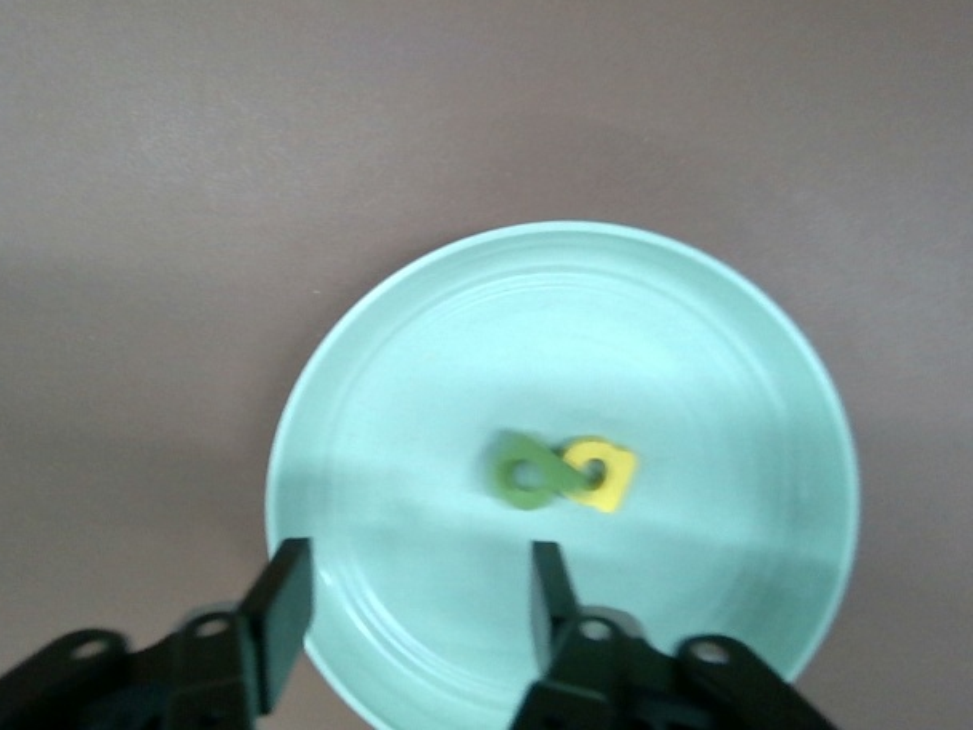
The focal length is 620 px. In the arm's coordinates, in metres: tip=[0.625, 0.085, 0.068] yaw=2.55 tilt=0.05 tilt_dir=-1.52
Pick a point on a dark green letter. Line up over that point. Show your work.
Dark green letter: at (522, 471)
Spot straight below the gripper: (438, 500)
Offset right in the picture ≈ 0.030 m
Offset up in the picture ≈ 0.011 m
Picture right, in the arm's axes = (cos(yaw), sin(yaw)) = (cos(2.55), sin(2.55)) = (-0.830, 0.558)
Picture up, in the arm's axes = (-sin(yaw), cos(yaw)) = (-0.558, -0.830)
Move = offset right × picture right + offset up × picture up = 0.030 × (-0.830, 0.558) + 0.011 × (-0.558, -0.830) = (-0.031, 0.008) m
New position = tip + move = (0.625, 0.085) + (-0.031, 0.008) = (0.594, 0.093) m
Length of the move = √((-0.031)² + 0.008²) = 0.032 m
Lined up to begin with (within 0.02 m)? 0.032 ≥ 0.02, so no
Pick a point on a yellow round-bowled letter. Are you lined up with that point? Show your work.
Yellow round-bowled letter: at (608, 477)
Spot straight below the gripper: (438, 500)
Offset right in the picture ≈ 0.061 m
Offset up in the picture ≈ 0.008 m
Picture right, in the arm's axes = (cos(yaw), sin(yaw)) = (cos(2.55), sin(2.55)) = (-0.830, 0.558)
Picture up, in the arm's axes = (-sin(yaw), cos(yaw)) = (-0.558, -0.830)
Move = offset right × picture right + offset up × picture up = 0.061 × (-0.830, 0.558) + 0.008 × (-0.558, -0.830) = (-0.055, 0.027) m
New position = tip + move = (0.625, 0.085) + (-0.055, 0.027) = (0.570, 0.112) m
Length of the move = √((-0.055)² + 0.027²) = 0.061 m
Lined up (within 0.02 m)? 0.061 ≥ 0.02, so no
